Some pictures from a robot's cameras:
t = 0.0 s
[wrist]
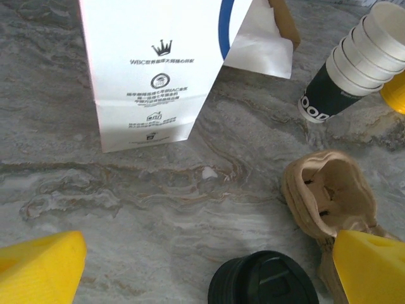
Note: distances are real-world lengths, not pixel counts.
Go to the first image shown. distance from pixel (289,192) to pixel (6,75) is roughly 41 centimetres
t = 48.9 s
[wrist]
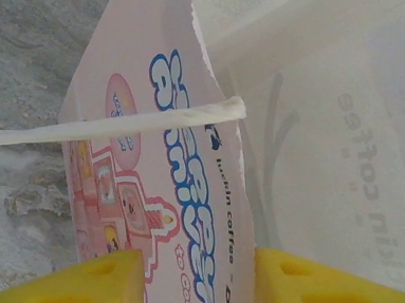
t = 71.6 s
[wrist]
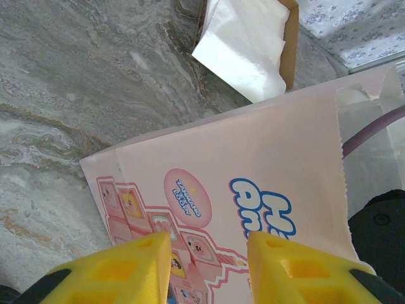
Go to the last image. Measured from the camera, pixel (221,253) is 16 centimetres away.
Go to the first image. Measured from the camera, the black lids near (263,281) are 23 centimetres away.
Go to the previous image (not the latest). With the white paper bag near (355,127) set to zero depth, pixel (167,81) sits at -9 centimetres.
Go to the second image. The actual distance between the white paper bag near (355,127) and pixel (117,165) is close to 11 centimetres.
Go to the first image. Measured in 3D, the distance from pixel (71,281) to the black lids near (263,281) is 19 centimetres.
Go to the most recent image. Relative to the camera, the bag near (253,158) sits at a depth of 12 centimetres.
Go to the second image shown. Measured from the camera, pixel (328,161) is 22 centimetres away.
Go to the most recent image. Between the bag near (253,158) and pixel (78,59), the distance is 30 centimetres.
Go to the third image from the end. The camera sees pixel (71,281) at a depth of 9 centimetres.
